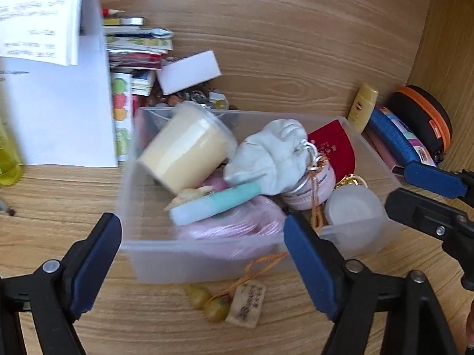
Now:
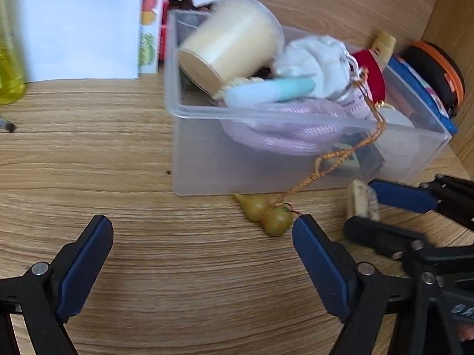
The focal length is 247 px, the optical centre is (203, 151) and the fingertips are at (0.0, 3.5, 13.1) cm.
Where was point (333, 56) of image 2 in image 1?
[284, 153]
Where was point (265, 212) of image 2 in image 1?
[203, 304]
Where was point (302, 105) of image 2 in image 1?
[237, 220]
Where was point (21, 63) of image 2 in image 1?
[16, 148]
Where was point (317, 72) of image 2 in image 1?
[268, 171]
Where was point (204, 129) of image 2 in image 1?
[147, 252]
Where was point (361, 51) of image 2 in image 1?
[331, 122]
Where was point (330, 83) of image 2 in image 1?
[281, 180]
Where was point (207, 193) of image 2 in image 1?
[165, 282]
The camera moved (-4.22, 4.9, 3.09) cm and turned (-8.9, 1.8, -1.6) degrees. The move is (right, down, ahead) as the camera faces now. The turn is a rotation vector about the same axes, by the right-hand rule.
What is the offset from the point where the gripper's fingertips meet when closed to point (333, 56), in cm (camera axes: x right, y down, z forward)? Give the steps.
In image 1: (284, 153)
Lens distortion: too large to triangulate
Depth by eye ≈ 17.1 cm
Right of the camera ≈ 10.6 cm
Down from the camera ≈ -7.8 cm
Offset = (right, down, depth) − fingertips = (10.6, -7.8, 17.1) − (0.0, 3.5, 13.1) = (10.6, -11.3, 4.0) cm
Would the fingertips close on that exact spot? no
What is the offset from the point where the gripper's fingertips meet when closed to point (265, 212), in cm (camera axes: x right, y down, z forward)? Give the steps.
In image 1: (203, 304)
Lens distortion: large, but it mostly cancels out here
With the camera's turn undone = (203, 304) rotated by (8.9, -1.8, 1.6) degrees = (192, 255)
Shift in x = 192 − 265 = -73 px
Pixels from centre = 192 − 203 = -11 px
Depth = (focal length × move right − pixels from centre × move ahead) / shift = (247 × (-4.22) − (-11) × 3.09) / (-73) = (-1042.34 − (-33.99)) / (-73) = -1008.35 / (-73) = 13.8 cm
Right of the camera ≈ 3.6 cm
Down from the camera ≈ 3.6 cm
Offset = (right, down, depth) − fingertips = (3.6, 3.6, 13.8) − (0.0, 3.5, 13.1) = (3.6, 0.1, 0.7) cm
Would the fingertips close on that exact spot? maybe
